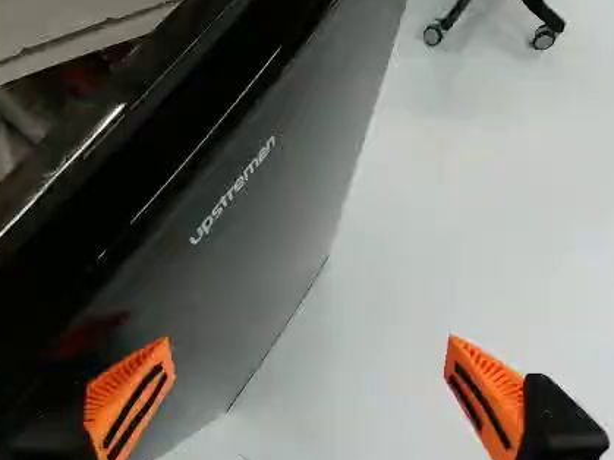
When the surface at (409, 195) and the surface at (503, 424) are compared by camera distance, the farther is the surface at (409, 195).
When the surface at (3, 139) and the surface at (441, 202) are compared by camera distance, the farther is the surface at (441, 202).
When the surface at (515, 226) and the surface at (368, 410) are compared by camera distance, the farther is the surface at (515, 226).
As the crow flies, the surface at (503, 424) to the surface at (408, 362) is 788 mm.
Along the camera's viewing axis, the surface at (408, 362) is 840 mm out.
